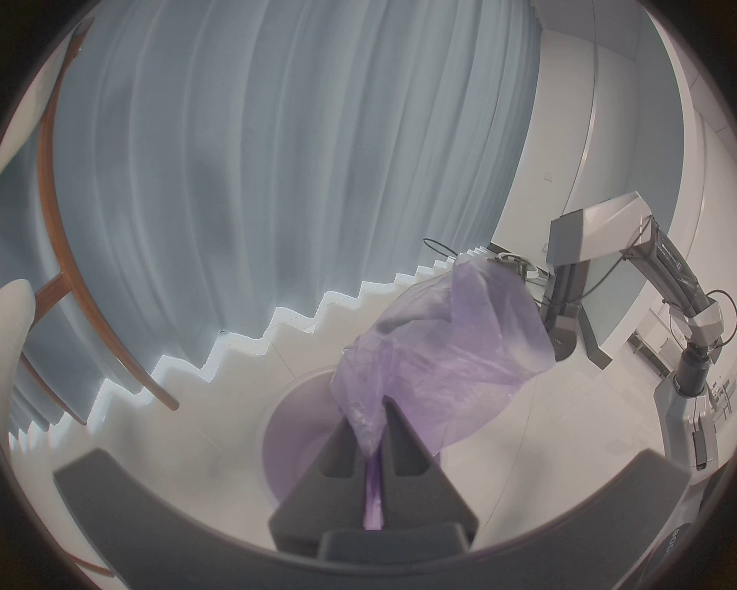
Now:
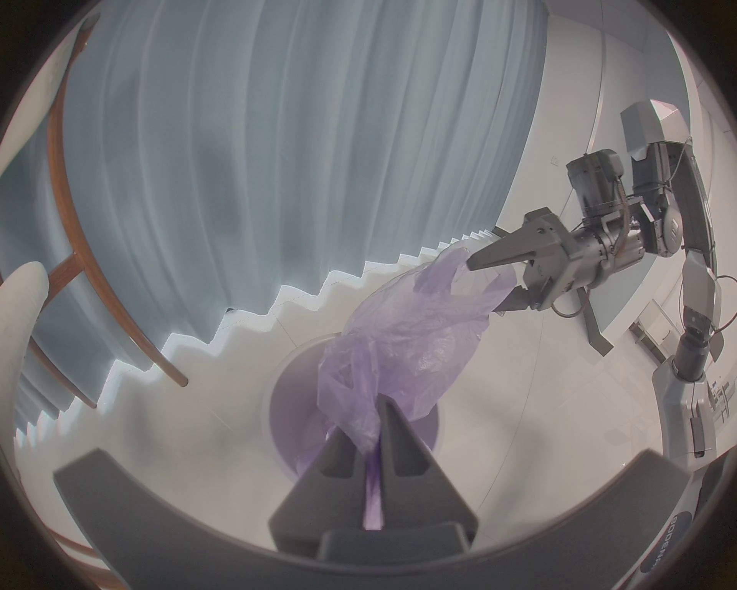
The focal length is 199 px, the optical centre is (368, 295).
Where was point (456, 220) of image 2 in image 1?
[452, 238]
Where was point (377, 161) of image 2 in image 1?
[374, 182]
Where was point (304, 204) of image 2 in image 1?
[300, 225]
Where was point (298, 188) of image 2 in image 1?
[295, 208]
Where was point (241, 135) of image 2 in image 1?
[236, 153]
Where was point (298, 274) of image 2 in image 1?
[293, 296]
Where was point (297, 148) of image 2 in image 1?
[294, 168]
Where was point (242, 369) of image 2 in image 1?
[235, 394]
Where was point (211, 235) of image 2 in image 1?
[204, 255]
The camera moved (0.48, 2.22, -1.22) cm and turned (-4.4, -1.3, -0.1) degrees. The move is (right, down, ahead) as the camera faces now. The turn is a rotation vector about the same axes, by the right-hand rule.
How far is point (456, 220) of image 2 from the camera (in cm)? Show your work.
Match in image 1: (452, 238)
Lens distortion: too large to triangulate
Depth ≈ 113.7 cm
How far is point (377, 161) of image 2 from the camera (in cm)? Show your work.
Match in image 1: (374, 182)
Lens distortion: too large to triangulate
Depth ≈ 52.7 cm
